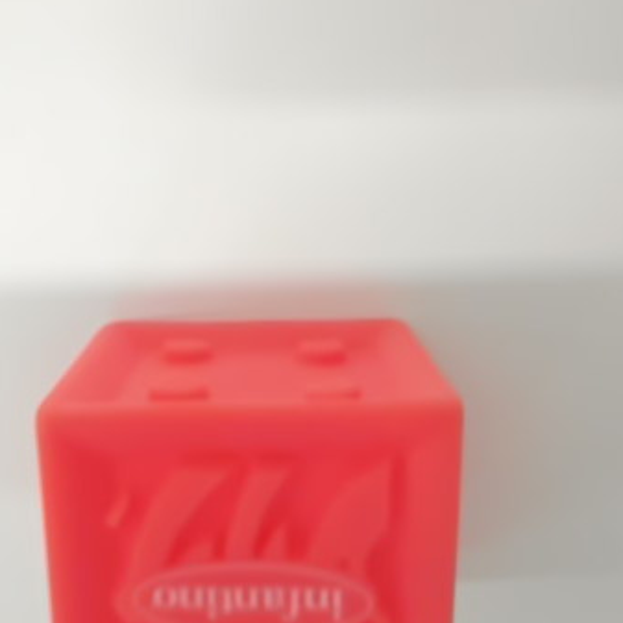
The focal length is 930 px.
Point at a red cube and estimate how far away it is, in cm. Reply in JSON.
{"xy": [250, 477], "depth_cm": 12.0}
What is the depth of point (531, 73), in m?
0.152
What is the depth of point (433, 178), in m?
0.157
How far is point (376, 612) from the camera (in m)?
0.124
